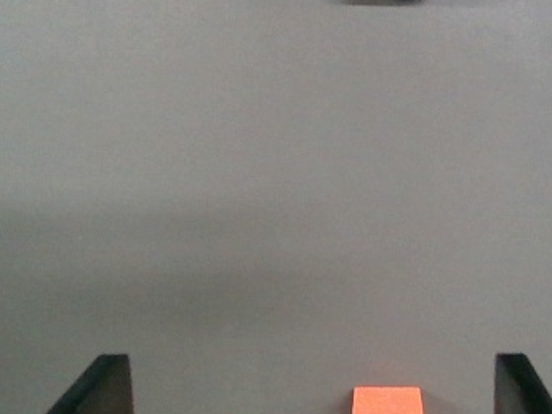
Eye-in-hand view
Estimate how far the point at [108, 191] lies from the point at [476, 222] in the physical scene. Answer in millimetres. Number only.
327
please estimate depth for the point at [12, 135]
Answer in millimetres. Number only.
570
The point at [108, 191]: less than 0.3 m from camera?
nope
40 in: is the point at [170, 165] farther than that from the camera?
nope
